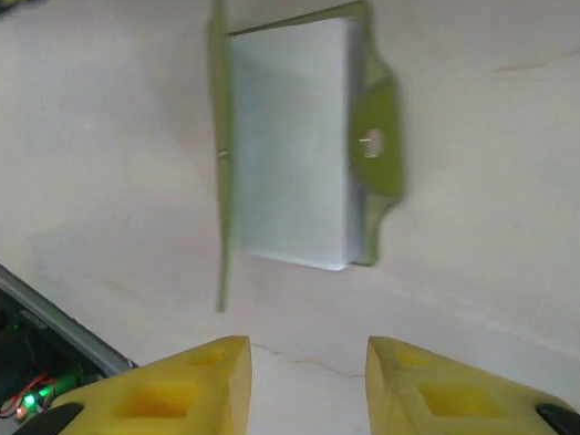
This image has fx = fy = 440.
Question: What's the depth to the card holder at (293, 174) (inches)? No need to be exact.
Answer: 8 inches

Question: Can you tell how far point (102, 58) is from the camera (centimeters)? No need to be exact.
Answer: 28 centimeters

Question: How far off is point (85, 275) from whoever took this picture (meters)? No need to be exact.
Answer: 0.34 meters

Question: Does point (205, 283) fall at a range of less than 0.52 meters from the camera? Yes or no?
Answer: Yes

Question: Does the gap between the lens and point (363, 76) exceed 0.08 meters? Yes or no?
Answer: Yes

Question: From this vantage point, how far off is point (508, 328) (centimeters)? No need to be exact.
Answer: 15 centimeters

